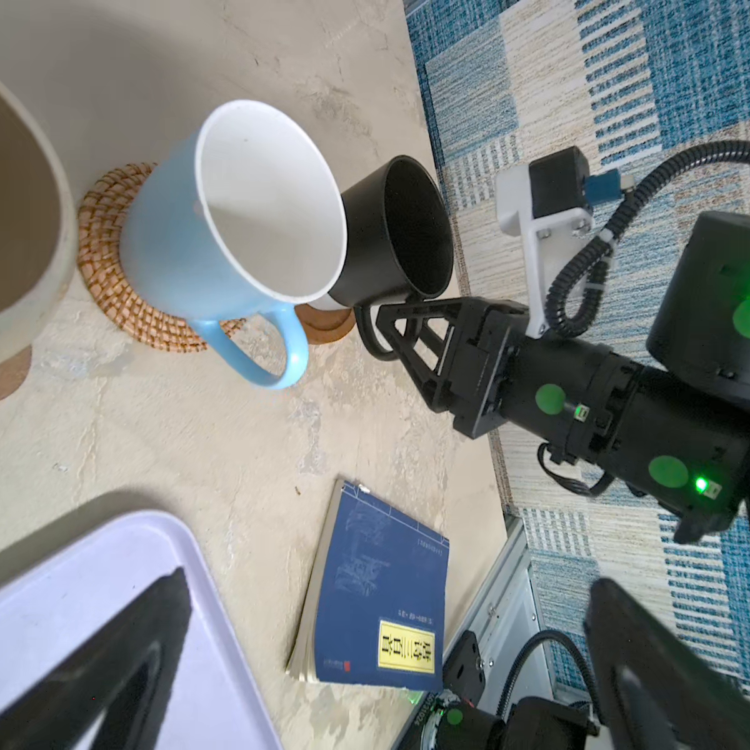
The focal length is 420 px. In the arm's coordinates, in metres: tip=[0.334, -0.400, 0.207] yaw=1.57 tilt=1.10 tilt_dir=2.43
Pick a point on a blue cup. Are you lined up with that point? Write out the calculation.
Blue cup: at (199, 247)
Going straight down, the gripper lands at: (84, 545)
Gap right in the picture ≈ -0.008 m, after correcting for the viewing angle (in raw pixels, the point is right of the landing spot)
Gap up in the picture ≈ 0.111 m
Picture right, in the arm's axes = (cos(yaw), sin(yaw)) = (cos(1.57), sin(1.57)) = (0.001, 1.000)
Picture up, in the arm's axes = (-sin(yaw), cos(yaw)) = (-1.000, 0.001)
Move = gap right · picture right + gap up · picture up = -0.008 · (0.001, 1.000) + 0.111 · (-1.000, 0.001) = (-0.111, -0.008) m
Target = tip + move = (0.334, -0.400) + (-0.111, -0.008) = (0.223, -0.408) m
Distance to move = √((-0.111)² + (-0.008)²) = 0.111 m
Lined up (within 0.02 m)? 0.111 ≥ 0.02, so no
